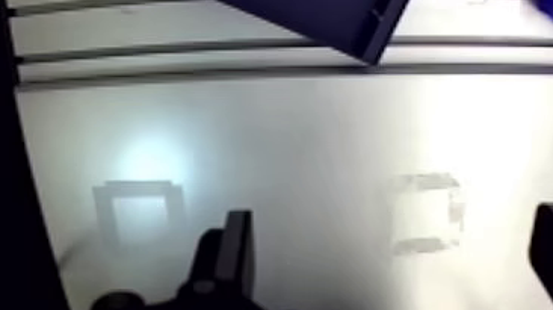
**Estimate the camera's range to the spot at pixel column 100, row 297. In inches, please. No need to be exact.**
26 inches.

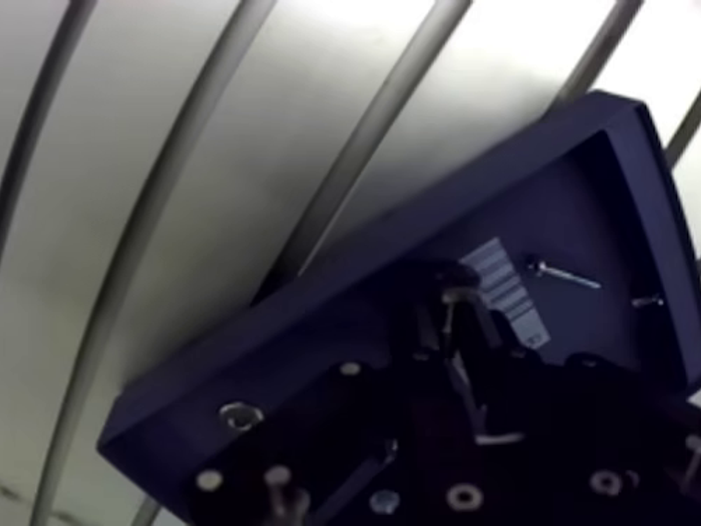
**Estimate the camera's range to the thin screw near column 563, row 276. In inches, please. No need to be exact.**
7 inches.

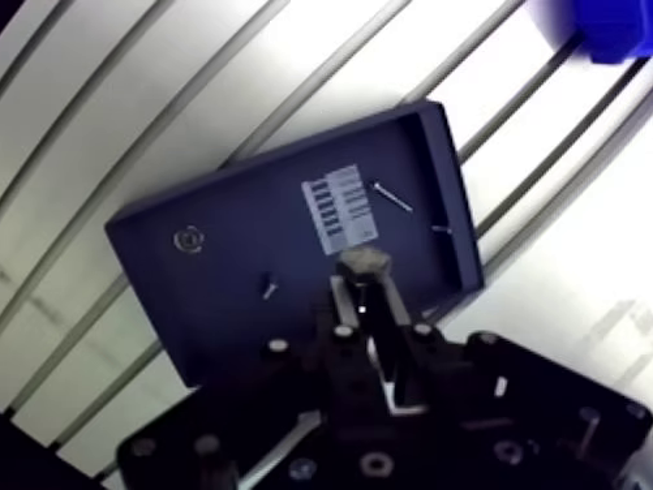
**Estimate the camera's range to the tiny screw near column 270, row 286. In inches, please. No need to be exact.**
13 inches.

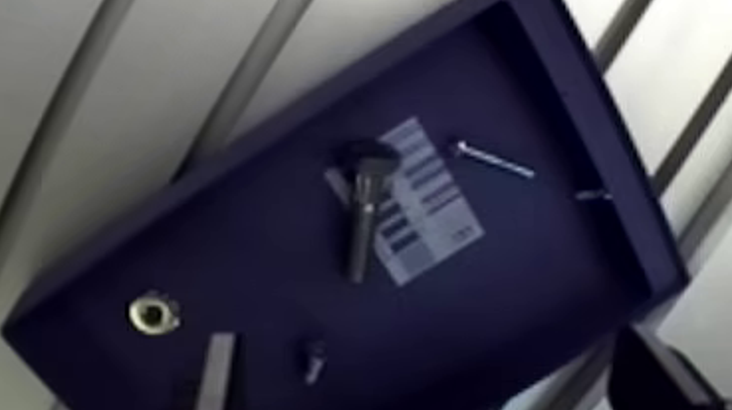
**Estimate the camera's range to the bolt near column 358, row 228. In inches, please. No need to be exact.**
10 inches.

